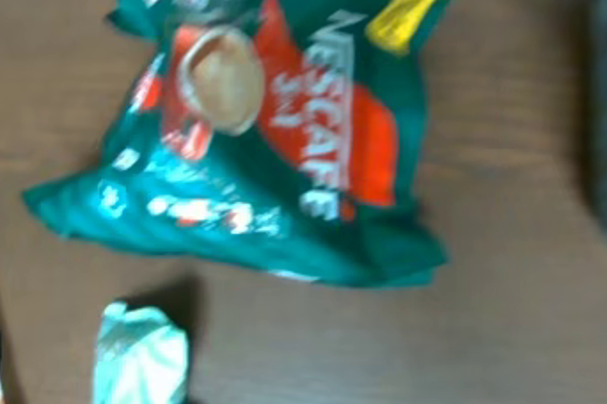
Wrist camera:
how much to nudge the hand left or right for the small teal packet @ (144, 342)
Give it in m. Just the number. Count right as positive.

-0.071

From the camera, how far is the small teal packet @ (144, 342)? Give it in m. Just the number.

0.321

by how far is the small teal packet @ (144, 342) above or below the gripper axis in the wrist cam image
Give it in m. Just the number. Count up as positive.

-0.177

